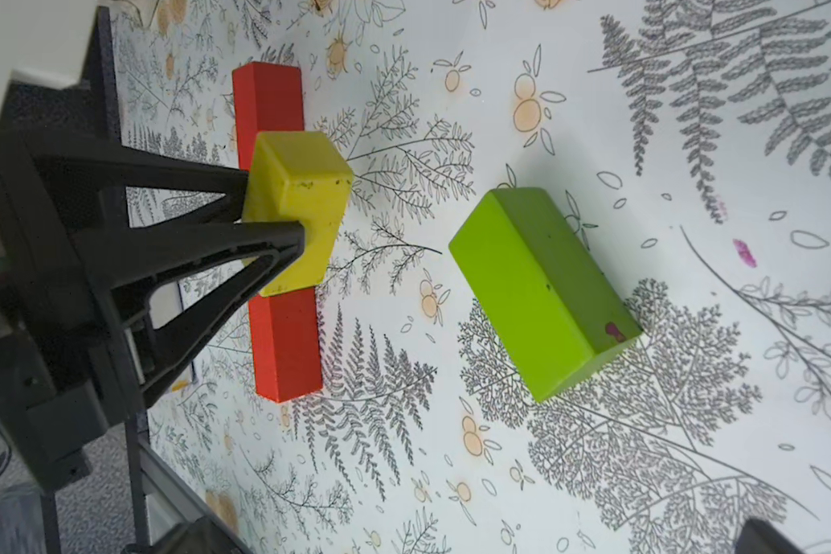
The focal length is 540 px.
**The green block near 544,292 less wide than 8 centimetres?
Options: Yes | No**
Yes

**Give an estimate of the overall length of the green block near 544,292.
Options: 4.1 centimetres | 6.2 centimetres**
6.2 centimetres

**How far is the yellow block near 300,207 from the green block near 544,292?
Options: 10.1 centimetres | 14.5 centimetres**
10.1 centimetres

**Could you estimate how far the yellow block near 300,207 is from the camera?
Options: 21.0 centimetres | 93.8 centimetres | 56.9 centimetres | 34.6 centimetres**
21.0 centimetres

